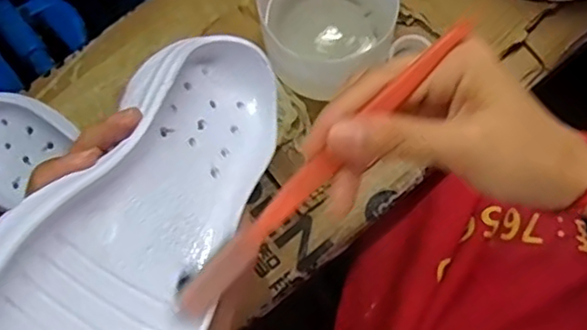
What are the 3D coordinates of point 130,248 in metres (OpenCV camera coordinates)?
(-0.068, 0.035, 0.259)

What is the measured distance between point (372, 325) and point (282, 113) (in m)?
0.17

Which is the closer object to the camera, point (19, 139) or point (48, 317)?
point (48, 317)

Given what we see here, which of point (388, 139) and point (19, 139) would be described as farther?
point (19, 139)

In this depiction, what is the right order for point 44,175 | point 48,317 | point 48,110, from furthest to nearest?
point 48,110 > point 44,175 > point 48,317

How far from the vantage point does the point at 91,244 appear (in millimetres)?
246

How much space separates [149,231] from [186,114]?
0.07m

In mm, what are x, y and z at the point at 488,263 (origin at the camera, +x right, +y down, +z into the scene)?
(152, 77, 463)

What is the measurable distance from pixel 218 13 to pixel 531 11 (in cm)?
25.0

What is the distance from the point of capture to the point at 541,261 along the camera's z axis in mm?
468

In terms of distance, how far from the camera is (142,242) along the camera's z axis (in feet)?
0.87

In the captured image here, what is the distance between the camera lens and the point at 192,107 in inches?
12.58

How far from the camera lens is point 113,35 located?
0.49m

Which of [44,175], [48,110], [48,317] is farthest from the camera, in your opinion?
[48,110]

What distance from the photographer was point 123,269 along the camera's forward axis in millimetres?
253

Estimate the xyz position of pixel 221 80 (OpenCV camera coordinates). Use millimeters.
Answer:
(-40, -47, 341)

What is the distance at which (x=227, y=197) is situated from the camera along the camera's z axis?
30.5 centimetres

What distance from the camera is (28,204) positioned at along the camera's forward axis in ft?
0.77

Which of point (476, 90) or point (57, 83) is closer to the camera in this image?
point (476, 90)

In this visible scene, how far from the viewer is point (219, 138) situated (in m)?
0.32

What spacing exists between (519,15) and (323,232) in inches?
9.11

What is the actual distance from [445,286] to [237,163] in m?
0.21

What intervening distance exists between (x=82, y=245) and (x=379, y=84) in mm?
140
